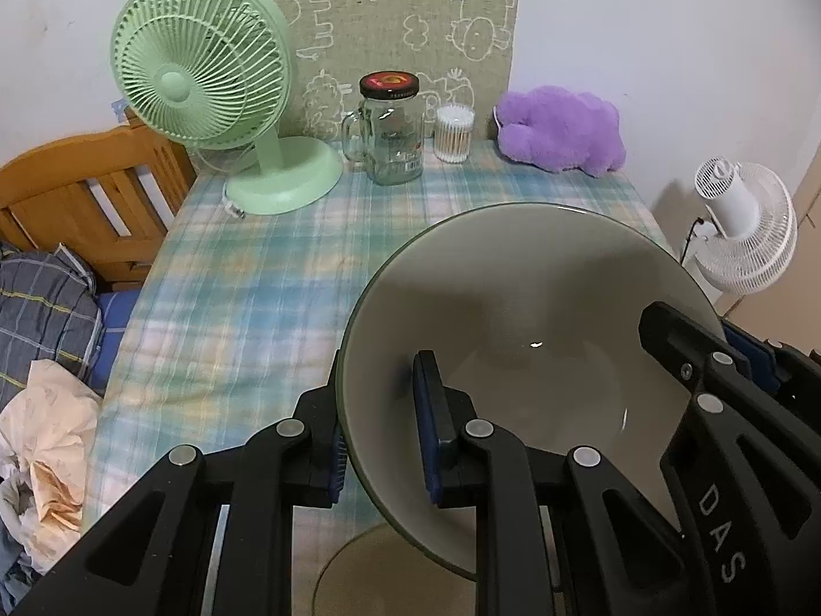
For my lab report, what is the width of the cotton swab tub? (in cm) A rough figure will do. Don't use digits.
five centimetres
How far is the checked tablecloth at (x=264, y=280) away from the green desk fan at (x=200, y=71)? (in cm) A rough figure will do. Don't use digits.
twenty-three centimetres
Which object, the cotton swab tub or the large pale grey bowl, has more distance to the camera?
the cotton swab tub
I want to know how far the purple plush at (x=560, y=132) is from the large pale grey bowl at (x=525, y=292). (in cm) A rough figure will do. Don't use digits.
forty-one centimetres
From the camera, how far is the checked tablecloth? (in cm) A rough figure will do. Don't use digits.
thirty-seven centimetres
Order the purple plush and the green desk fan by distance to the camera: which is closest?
the green desk fan
